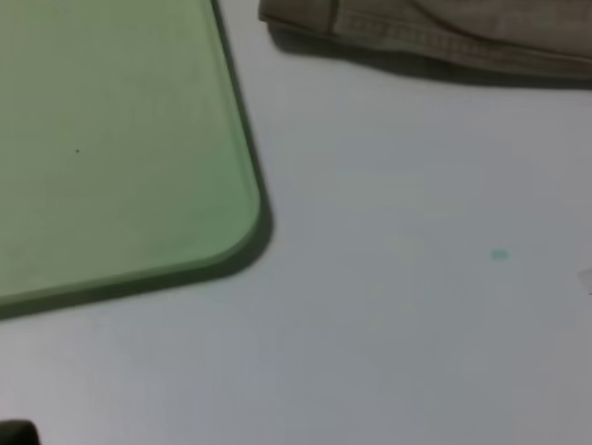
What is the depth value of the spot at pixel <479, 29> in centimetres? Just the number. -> 44.0
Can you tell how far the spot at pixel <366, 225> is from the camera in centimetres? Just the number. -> 39.9
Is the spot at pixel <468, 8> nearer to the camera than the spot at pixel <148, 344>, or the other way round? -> spot at pixel <148, 344>
